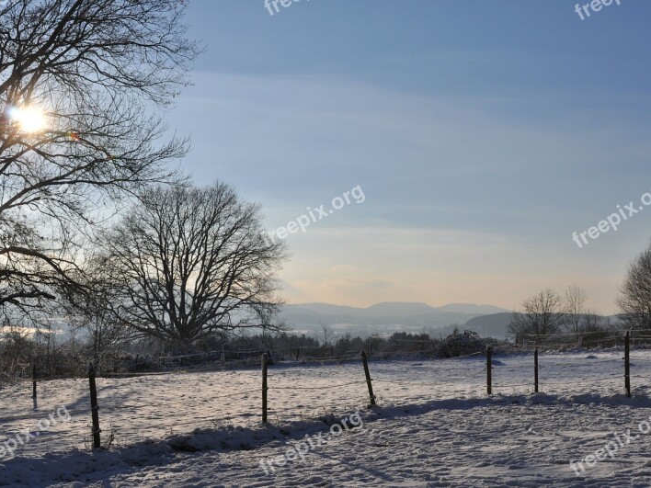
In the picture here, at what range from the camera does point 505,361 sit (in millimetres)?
28141

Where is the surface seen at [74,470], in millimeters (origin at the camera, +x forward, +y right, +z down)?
(9710, -3801, 3447)

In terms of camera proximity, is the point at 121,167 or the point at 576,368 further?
the point at 576,368

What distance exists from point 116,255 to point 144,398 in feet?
80.3

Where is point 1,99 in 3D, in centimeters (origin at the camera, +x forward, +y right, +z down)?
(1755, -887, -395)

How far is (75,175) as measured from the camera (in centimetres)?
1923

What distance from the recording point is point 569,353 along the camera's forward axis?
29.8m

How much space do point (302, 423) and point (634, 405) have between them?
7943 mm

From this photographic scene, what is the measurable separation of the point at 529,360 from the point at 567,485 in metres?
20.6

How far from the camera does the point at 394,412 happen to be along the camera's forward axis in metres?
14.7

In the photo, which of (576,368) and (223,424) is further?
(576,368)

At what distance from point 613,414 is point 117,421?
10739 mm

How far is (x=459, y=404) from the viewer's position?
15746 millimetres

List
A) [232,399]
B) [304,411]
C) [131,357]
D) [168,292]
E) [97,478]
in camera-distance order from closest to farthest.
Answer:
[97,478], [304,411], [232,399], [131,357], [168,292]

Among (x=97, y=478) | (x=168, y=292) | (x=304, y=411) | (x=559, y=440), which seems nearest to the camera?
(x=97, y=478)

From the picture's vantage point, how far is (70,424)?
13.3 metres

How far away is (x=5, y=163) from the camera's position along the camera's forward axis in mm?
18982

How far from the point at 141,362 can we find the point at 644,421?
24.9m

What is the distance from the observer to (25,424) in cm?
1337

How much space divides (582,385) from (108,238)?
103 feet

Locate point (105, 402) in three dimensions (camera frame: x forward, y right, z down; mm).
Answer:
(17394, -5989, 4304)

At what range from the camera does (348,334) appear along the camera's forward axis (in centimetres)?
5916

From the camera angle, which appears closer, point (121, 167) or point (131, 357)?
point (121, 167)
